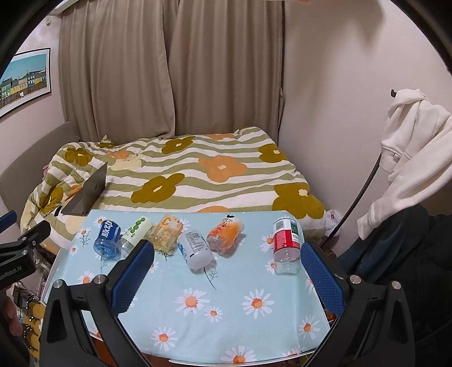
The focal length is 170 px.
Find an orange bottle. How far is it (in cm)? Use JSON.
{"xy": [225, 235], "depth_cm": 38.0}
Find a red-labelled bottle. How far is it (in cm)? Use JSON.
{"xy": [285, 245], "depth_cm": 35.1}
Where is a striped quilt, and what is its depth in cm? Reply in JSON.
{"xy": [197, 172], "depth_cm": 95.4}
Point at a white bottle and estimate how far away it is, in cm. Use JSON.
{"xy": [195, 246], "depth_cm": 34.9}
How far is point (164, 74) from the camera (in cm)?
109.6
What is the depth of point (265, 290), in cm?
32.4
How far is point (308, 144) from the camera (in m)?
1.09
